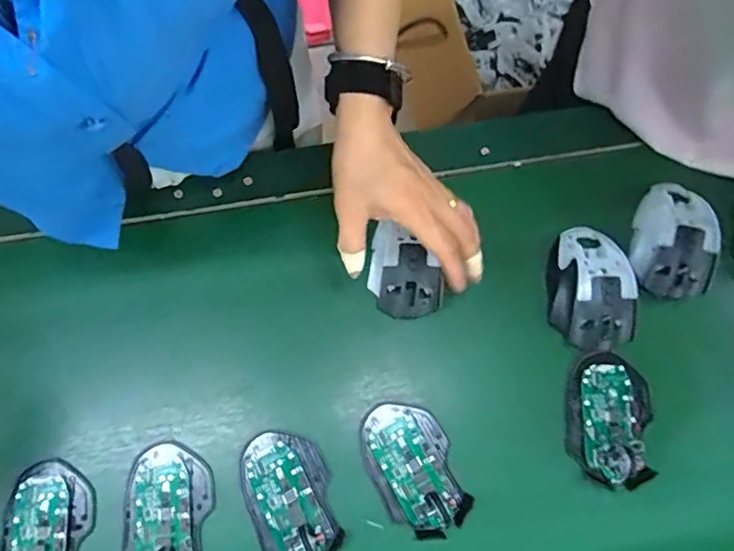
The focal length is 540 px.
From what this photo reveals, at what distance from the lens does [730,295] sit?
1.796ft

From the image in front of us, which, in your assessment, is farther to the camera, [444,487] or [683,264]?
[683,264]

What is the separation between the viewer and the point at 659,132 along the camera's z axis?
560mm

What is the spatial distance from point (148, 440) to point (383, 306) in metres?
0.240

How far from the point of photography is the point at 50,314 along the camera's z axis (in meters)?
0.528

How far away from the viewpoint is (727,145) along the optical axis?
540 mm

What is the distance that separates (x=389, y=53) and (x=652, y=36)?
0.247 m

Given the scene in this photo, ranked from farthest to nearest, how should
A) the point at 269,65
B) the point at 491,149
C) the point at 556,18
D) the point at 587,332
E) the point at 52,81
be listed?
the point at 556,18 → the point at 491,149 → the point at 587,332 → the point at 269,65 → the point at 52,81

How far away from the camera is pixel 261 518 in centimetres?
44.3

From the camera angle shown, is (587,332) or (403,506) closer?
(403,506)

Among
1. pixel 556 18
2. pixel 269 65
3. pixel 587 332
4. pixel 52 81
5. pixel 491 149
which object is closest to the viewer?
pixel 52 81

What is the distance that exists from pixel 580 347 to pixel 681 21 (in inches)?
10.79

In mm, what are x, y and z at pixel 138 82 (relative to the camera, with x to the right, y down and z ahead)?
(-115, -96, 270)

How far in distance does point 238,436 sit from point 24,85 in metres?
0.329

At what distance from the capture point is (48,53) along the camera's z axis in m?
0.218

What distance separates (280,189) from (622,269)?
0.323 meters

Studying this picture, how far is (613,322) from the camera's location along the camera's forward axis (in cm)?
49.7

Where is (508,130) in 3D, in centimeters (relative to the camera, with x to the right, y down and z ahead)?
(13.8, -14.2, 56.0)

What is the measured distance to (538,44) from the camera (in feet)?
3.745

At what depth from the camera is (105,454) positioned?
45.1 centimetres

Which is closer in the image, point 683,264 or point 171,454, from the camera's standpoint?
point 171,454

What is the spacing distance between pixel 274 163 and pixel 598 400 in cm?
37.1

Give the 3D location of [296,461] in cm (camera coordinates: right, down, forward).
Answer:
(-6.1, 16.1, 45.5)
